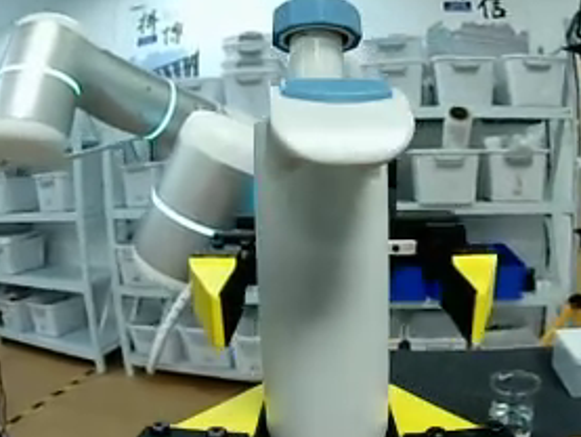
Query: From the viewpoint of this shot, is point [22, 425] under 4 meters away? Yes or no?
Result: Yes
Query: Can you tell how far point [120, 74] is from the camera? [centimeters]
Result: 56.0 centimeters
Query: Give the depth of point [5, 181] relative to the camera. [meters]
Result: 2.562 meters
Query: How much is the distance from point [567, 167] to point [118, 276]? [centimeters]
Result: 247.2 centimeters
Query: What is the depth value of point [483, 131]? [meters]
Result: 2.023 meters
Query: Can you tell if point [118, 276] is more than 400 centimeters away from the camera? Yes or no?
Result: No
